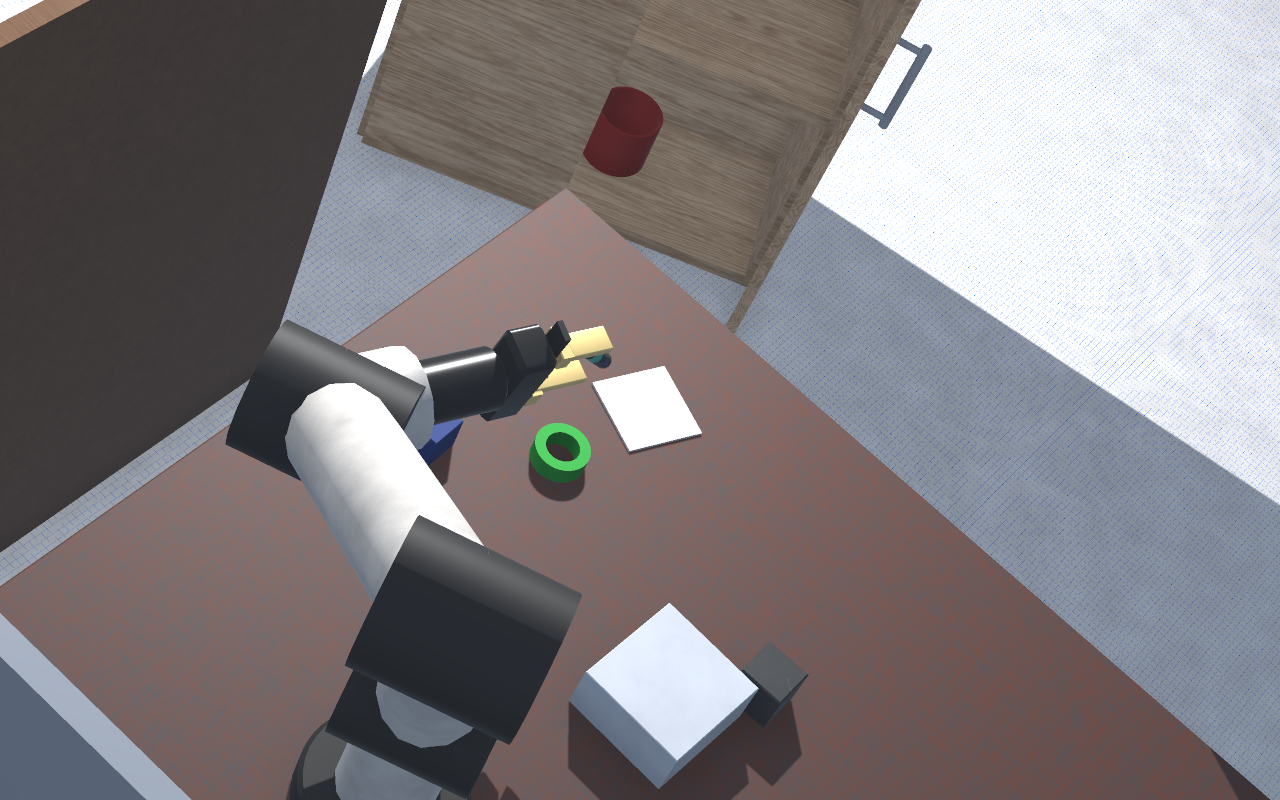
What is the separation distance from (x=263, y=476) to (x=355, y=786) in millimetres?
340

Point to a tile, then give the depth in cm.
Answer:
(646, 408), 230.8 cm

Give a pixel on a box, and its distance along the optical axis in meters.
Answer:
[663, 695], 2.068 meters

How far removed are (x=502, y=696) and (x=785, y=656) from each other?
63.8 cm

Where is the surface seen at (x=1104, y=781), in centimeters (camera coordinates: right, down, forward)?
(41.5, 34.1, 222.3)

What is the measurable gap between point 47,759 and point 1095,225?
2.336 metres

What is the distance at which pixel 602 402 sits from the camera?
2.297 meters

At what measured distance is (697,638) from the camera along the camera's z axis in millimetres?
2113

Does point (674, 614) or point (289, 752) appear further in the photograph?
point (674, 614)

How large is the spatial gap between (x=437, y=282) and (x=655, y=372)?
0.724 ft

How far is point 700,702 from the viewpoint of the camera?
2.076 m

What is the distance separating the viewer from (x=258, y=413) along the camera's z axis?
72.14 inches

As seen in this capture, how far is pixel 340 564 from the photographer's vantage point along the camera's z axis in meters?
2.105

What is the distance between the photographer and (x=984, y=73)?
368.9cm

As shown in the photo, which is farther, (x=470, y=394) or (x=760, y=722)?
(x=760, y=722)

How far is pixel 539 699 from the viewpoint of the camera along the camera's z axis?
2.088 meters

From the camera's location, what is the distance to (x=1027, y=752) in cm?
221.5

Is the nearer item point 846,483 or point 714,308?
point 846,483

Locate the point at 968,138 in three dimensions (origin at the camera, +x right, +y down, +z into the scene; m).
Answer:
(0.475, -0.378, 3.592)
